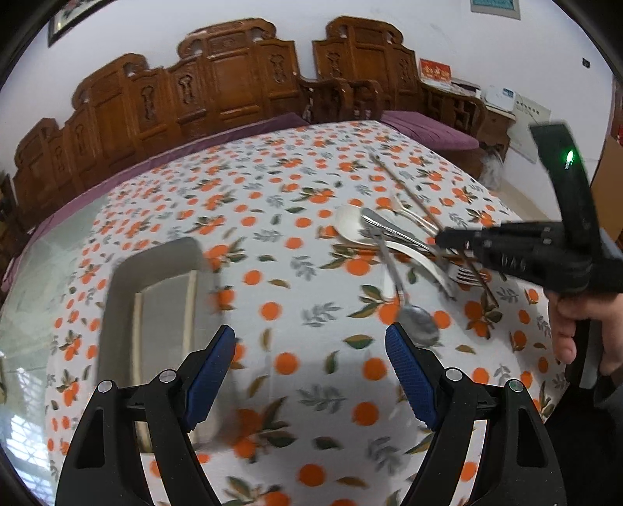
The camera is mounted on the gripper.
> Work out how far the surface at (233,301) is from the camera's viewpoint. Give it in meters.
~0.241 meters
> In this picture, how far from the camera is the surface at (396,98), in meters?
~1.161 meters
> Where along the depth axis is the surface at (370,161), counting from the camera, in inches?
~17.4 inches
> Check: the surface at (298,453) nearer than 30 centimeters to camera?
yes
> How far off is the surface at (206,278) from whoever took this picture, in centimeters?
~25.8 centimeters
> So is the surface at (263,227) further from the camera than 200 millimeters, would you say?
yes
